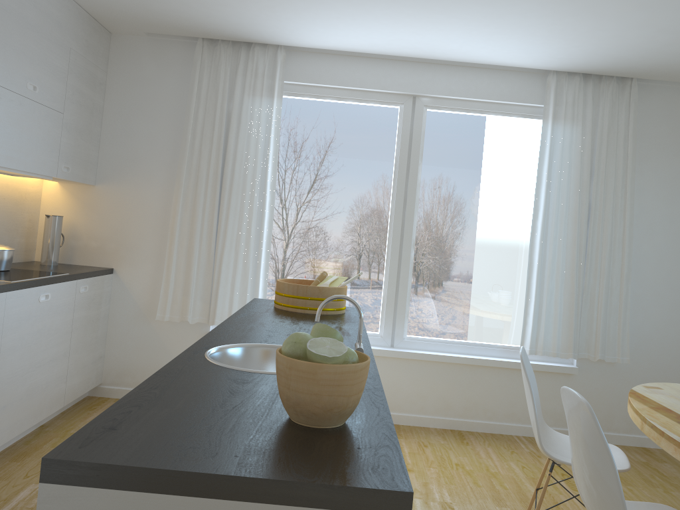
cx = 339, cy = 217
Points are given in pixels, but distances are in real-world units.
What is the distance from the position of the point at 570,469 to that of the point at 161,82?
390 cm

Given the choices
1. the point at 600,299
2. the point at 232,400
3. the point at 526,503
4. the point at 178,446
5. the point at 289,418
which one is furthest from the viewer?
the point at 600,299

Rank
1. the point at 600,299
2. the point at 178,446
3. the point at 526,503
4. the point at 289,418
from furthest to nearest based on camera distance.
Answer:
the point at 600,299
the point at 526,503
the point at 289,418
the point at 178,446

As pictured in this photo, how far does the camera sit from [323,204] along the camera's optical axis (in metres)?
4.48

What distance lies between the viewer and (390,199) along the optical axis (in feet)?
14.7

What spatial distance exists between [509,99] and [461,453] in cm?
254

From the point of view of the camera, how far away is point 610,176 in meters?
4.33

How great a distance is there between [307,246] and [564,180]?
1.96 meters

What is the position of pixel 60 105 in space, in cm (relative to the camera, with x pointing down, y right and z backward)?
(-71, -178, -375)

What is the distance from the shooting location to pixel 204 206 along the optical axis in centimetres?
432

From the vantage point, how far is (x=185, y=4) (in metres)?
3.69

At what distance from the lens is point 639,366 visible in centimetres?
436

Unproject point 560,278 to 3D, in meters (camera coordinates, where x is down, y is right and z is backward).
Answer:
(0.44, 1.60, -4.27)

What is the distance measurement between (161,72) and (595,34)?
301 centimetres

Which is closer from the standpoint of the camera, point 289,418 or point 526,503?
point 289,418

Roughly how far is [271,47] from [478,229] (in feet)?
6.81

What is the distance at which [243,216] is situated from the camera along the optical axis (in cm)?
428

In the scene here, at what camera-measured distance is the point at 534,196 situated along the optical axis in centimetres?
449

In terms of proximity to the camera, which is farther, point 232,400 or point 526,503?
point 526,503

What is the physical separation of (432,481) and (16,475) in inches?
86.7

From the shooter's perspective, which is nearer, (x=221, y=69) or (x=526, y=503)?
(x=526, y=503)

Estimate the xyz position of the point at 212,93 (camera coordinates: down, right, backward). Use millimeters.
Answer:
(-918, -946, -4352)

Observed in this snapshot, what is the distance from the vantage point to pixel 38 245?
4373 mm
